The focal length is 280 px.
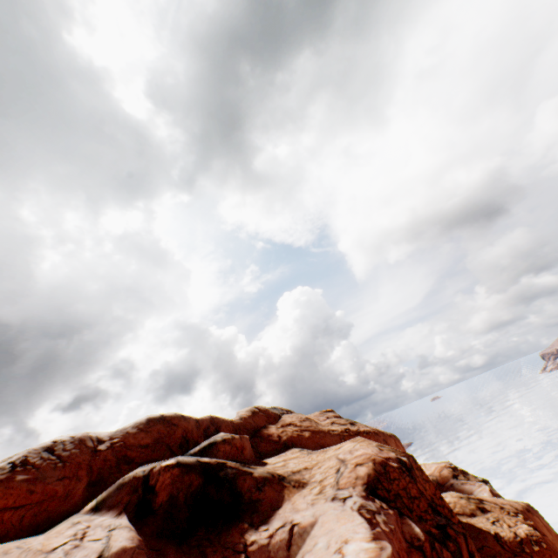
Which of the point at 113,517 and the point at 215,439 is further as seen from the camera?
the point at 215,439

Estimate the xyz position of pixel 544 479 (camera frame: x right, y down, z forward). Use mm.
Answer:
(56945, 43106, 59844)

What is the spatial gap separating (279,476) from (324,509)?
4.67 metres

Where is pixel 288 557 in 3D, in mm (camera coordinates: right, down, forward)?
(435, 13237, 13258)

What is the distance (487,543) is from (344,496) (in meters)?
11.3

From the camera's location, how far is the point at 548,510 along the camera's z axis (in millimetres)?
49469

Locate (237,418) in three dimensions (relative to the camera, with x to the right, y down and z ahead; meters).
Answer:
(-4.56, 15.30, 30.70)

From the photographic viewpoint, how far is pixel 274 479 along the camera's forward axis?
1878cm

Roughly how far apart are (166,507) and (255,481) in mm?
5349

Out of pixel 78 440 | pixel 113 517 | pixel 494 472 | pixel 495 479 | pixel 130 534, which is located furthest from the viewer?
pixel 494 472

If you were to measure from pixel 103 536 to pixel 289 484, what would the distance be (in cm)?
1056

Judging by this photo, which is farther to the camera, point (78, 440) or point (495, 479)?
point (495, 479)

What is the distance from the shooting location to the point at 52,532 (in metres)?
14.0

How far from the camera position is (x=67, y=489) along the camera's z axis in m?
18.2

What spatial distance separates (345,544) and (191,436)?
15.7m

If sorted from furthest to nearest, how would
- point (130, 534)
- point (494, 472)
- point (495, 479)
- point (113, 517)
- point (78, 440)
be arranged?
point (494, 472) → point (495, 479) → point (78, 440) → point (113, 517) → point (130, 534)

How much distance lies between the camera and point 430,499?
18297 mm

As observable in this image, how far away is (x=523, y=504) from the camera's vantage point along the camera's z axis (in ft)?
85.3

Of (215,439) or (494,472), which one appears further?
(494,472)

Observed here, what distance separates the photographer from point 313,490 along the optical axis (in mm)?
17688

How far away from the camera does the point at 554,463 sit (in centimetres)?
6475

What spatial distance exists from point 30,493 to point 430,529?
76.0 ft

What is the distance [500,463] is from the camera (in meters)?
77.6
